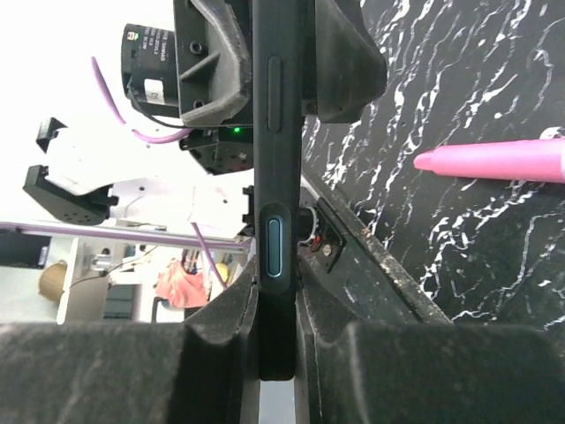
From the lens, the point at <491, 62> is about 35 cm away.
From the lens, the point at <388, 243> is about 45 cm away.
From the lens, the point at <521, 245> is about 30 cm away.
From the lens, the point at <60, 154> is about 37 cm away.
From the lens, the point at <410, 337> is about 3 cm away.
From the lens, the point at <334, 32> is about 16 cm away.
